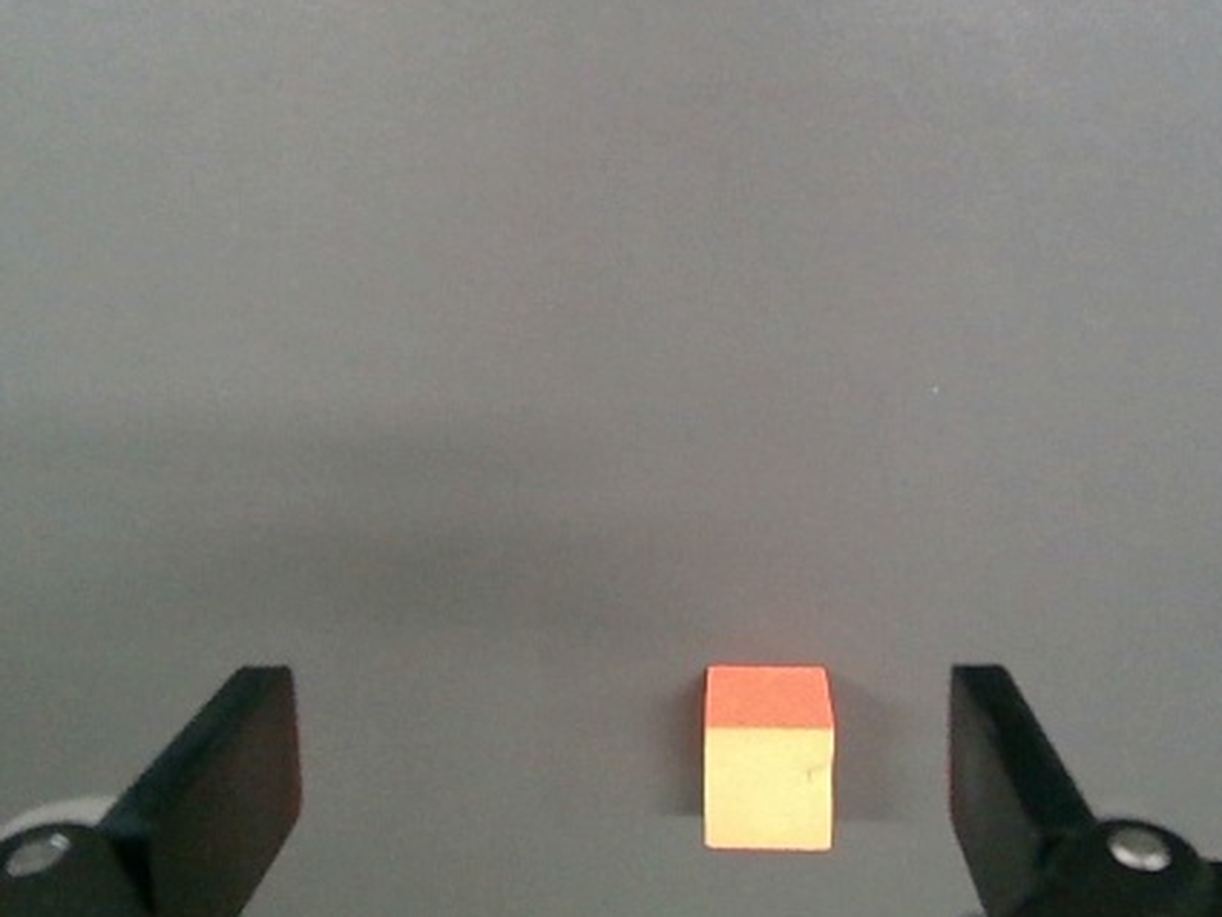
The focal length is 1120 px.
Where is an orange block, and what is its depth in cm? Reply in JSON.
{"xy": [766, 711], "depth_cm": 53.7}
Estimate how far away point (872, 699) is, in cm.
57.7
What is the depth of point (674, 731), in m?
0.585
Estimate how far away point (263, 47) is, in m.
0.538
